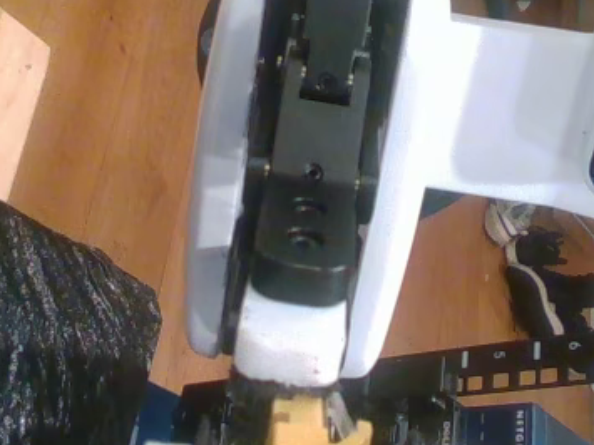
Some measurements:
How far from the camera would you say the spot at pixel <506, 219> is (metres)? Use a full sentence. Looking through the camera, the spot at pixel <506, 219> is about 3.28m away.
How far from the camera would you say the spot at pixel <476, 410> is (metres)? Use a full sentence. The camera sees the spot at pixel <476, 410> at a depth of 0.57m.
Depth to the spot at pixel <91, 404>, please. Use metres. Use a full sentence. The distance between the camera and the spot at pixel <91, 404> comes out to 0.58m.
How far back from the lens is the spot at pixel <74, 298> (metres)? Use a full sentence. The image puts the spot at pixel <74, 298> at a depth of 0.58m.
